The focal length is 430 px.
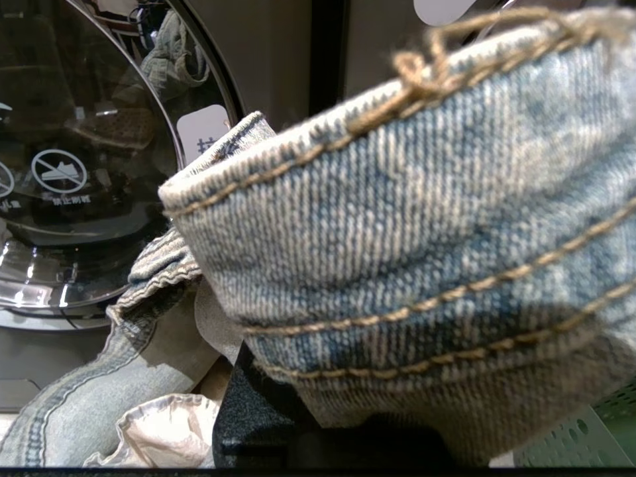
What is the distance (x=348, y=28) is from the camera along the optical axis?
0.378 meters

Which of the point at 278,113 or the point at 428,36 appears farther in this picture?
the point at 278,113

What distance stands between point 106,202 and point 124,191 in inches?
1.01

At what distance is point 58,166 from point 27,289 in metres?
0.195

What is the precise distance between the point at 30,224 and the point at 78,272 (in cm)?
8.4

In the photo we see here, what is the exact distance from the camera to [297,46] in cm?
39.5

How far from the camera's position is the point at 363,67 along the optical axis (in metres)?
0.391

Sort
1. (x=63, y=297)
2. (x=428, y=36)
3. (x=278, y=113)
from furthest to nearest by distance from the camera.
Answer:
(x=63, y=297) → (x=278, y=113) → (x=428, y=36)

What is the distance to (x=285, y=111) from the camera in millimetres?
430

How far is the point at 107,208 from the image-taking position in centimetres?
47.2

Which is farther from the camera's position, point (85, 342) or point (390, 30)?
point (85, 342)

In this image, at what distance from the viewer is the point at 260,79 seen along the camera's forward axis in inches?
15.60

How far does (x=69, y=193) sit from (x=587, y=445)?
70.1 cm

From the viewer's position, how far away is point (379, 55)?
0.377 m

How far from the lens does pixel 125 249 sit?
51.3 cm

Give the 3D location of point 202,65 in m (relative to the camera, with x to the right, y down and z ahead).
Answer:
(-0.104, -0.154, 0.377)

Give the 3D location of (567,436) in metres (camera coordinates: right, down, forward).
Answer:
(0.342, 0.273, 0.608)
